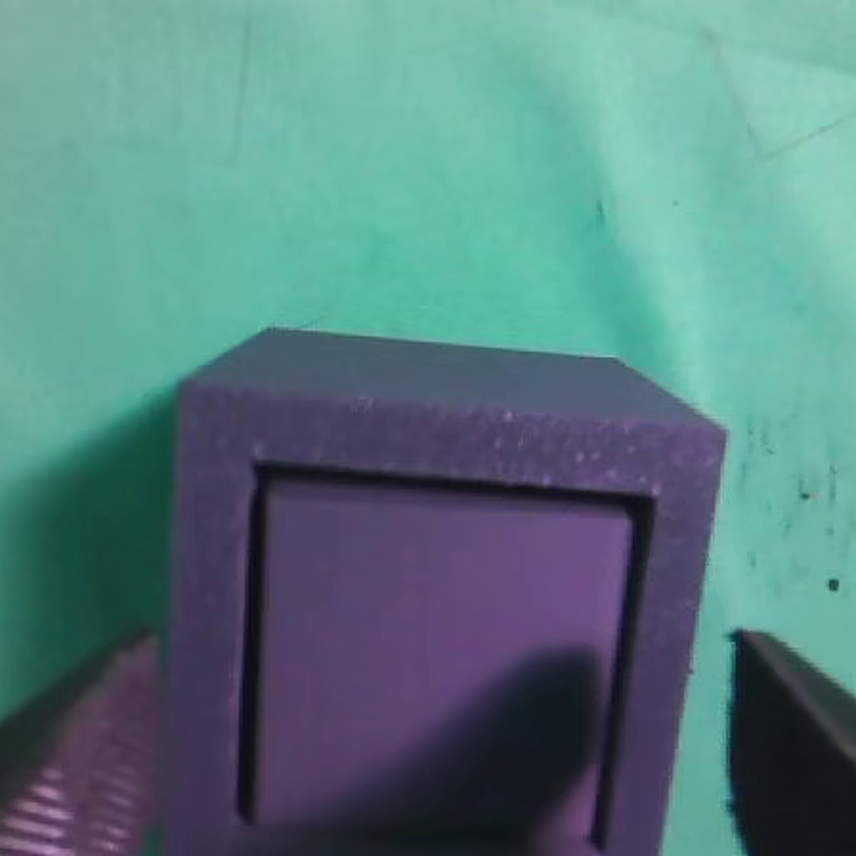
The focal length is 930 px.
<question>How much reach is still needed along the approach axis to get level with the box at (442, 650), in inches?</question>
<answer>That'd be 0.7 inches.</answer>
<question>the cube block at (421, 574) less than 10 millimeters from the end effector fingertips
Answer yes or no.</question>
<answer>No</answer>
